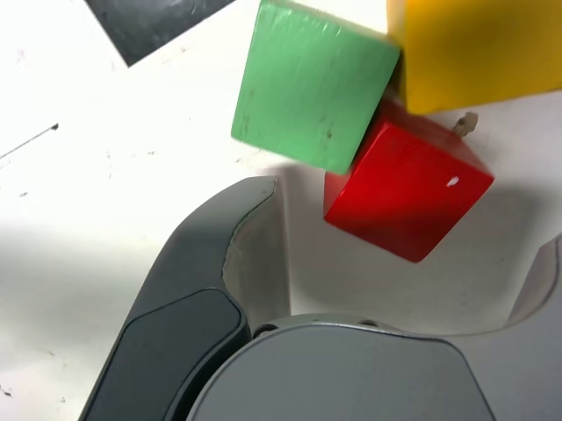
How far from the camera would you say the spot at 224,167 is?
0.161 m
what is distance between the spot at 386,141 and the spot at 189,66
0.087 m
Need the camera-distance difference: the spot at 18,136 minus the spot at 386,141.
0.068 m
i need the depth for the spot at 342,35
0.092 m
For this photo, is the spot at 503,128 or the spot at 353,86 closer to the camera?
The spot at 353,86
